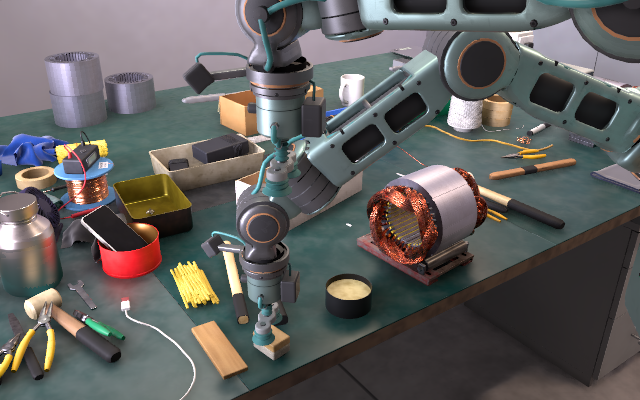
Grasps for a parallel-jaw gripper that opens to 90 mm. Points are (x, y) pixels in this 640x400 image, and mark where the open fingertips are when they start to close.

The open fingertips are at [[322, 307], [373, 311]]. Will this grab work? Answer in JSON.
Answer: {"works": true}

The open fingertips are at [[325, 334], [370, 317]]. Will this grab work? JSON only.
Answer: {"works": false, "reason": "misses"}

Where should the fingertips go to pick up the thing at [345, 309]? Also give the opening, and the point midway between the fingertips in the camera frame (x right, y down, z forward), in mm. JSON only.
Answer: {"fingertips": [[322, 309], [375, 311]], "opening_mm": 89, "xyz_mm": [48, 186, 1015]}

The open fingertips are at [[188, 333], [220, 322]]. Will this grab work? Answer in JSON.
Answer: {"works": false, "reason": "off_balance"}

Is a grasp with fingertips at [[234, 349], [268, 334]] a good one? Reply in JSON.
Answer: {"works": false, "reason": "finger_hits_object"}

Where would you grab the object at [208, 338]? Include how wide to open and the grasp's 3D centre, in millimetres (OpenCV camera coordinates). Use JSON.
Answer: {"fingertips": [[199, 356], [236, 342]], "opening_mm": 62, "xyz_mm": [-158, 232, 936]}

